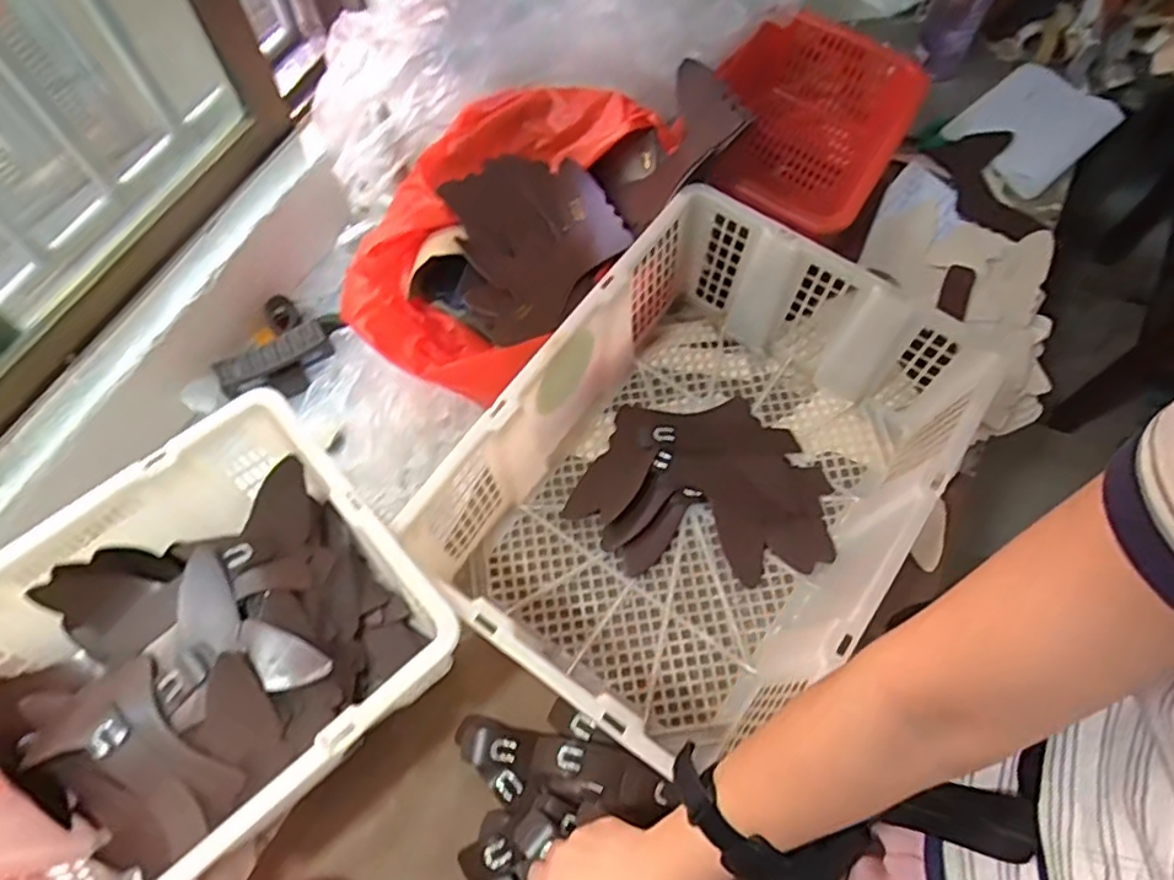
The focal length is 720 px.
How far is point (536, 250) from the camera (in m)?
0.757
